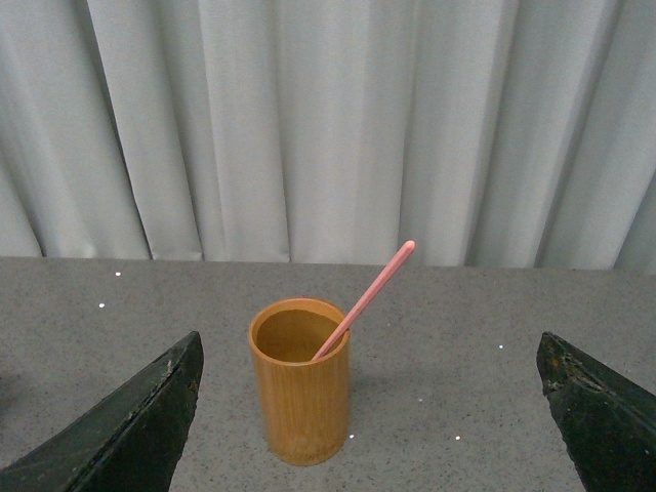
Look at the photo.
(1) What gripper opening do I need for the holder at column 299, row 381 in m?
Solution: 0.074
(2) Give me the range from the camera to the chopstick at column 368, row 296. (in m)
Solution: 0.300
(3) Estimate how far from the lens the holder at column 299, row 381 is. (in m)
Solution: 0.301
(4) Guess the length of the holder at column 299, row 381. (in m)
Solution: 0.145
